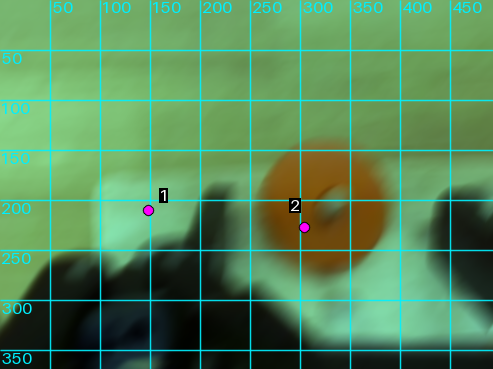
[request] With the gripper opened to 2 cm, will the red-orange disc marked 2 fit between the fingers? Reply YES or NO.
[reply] NO
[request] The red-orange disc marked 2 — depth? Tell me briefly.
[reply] Looks like 18.6 cm.
